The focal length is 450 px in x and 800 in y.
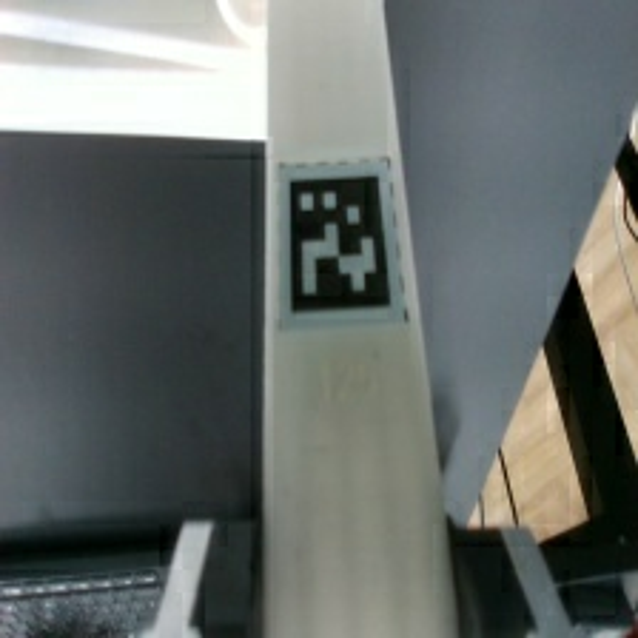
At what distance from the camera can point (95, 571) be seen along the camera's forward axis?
45.1cm

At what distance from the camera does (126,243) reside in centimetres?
28.0

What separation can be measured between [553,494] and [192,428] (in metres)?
2.702

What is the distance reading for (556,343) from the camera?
0.861 m

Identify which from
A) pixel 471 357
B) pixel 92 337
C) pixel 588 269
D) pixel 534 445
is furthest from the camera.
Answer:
pixel 534 445

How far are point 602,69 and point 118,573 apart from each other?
47.2 cm

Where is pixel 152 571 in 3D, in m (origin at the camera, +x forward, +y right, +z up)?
(0.461, -0.175, -0.148)

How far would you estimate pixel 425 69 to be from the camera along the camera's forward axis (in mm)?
244

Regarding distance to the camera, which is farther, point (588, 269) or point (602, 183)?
point (588, 269)

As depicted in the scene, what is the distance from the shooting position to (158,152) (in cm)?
25.3

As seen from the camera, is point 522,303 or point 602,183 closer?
point 602,183

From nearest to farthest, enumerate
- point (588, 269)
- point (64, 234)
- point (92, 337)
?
point (64, 234), point (92, 337), point (588, 269)

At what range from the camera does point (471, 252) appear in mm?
312

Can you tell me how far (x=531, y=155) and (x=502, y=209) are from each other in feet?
0.087

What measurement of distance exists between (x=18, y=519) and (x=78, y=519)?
2.05 inches

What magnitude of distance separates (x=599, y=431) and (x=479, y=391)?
521 millimetres

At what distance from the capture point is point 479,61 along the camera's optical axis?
245mm

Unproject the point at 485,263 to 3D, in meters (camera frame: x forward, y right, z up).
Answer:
(0.319, 0.115, 0.020)

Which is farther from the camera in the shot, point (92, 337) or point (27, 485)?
point (27, 485)

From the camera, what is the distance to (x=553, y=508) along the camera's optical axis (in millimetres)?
2683

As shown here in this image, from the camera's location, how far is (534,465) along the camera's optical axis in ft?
8.011

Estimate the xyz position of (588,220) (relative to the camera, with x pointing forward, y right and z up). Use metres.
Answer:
(0.309, 0.181, 0.036)

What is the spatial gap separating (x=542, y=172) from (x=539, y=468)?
8.122 feet
